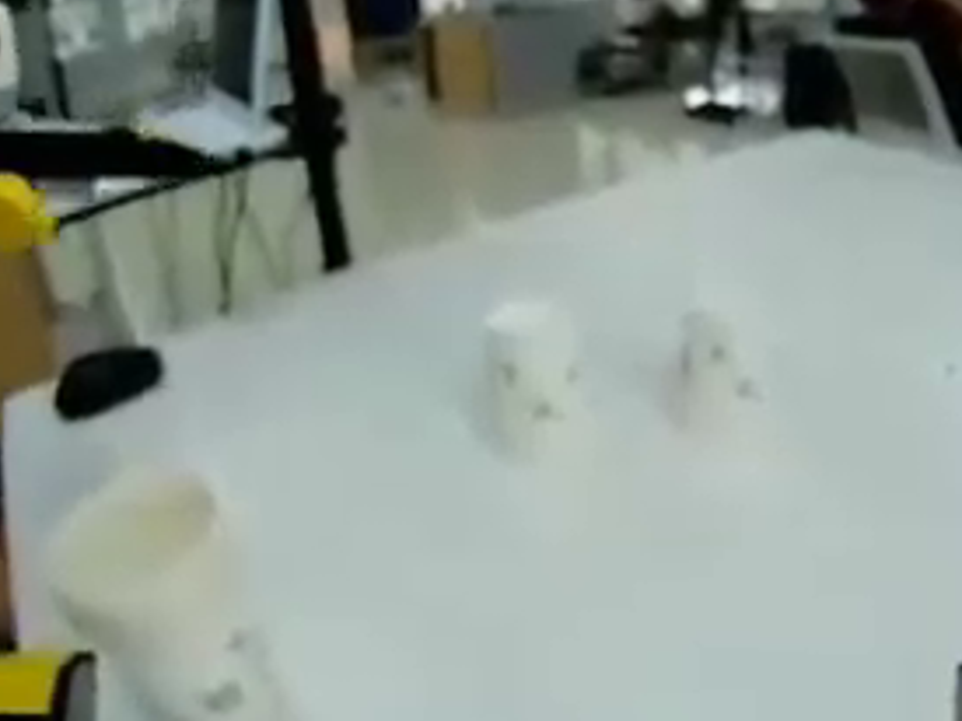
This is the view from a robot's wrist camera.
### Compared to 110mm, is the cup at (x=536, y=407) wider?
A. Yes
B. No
B. No

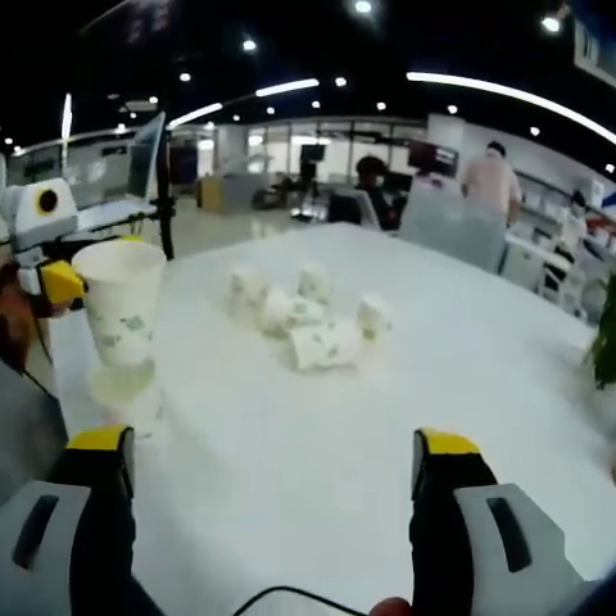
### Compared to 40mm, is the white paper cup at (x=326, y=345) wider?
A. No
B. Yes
B. Yes

